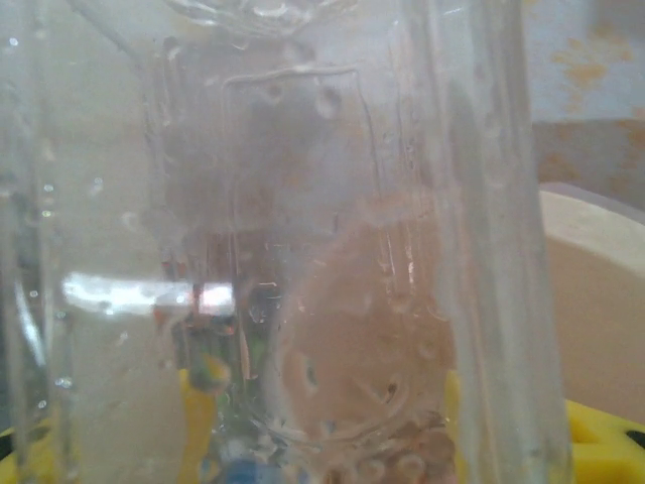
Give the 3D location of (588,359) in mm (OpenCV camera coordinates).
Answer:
(199, 92, 298)

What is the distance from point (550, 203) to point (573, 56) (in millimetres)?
145

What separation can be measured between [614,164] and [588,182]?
0.028m

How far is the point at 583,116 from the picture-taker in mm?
368

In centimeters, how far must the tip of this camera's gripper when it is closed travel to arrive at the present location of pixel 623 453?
5.6

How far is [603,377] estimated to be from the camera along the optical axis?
294mm

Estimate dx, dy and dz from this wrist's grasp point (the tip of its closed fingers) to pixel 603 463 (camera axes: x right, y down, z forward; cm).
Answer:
(3.9, -0.4, -3.8)

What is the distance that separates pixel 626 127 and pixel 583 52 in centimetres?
9.2

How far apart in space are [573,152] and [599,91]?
2.54 inches

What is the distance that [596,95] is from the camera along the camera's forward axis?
0.352 meters

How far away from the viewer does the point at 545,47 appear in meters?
0.333

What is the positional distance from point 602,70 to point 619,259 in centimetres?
18.6

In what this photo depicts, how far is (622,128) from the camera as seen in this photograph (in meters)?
0.369

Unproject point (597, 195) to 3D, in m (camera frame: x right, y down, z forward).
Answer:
(0.294, -0.047, 0.425)

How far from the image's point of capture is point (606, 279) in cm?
26.5

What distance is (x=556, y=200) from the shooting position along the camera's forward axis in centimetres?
28.8

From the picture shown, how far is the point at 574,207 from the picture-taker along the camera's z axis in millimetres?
283

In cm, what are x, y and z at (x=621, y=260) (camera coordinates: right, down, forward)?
(19.1, 1.4, 25.3)

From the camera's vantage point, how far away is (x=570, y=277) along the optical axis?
28.1cm

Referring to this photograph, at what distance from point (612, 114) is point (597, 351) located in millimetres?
221
